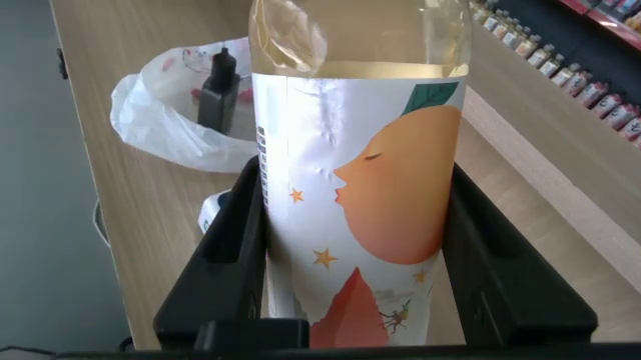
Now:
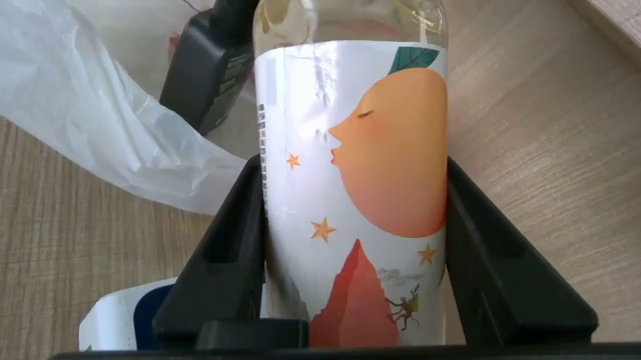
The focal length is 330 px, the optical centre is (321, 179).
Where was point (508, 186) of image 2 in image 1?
hidden
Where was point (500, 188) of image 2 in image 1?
hidden
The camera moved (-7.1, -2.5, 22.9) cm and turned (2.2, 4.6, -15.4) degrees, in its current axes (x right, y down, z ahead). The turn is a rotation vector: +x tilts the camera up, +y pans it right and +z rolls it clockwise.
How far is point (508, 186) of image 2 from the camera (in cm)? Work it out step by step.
In image 1: hidden, so can't triangulate
Depth by eye ≈ 35.4 cm
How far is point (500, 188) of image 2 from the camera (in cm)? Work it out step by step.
In image 1: hidden, so can't triangulate
Depth by eye ≈ 35.9 cm
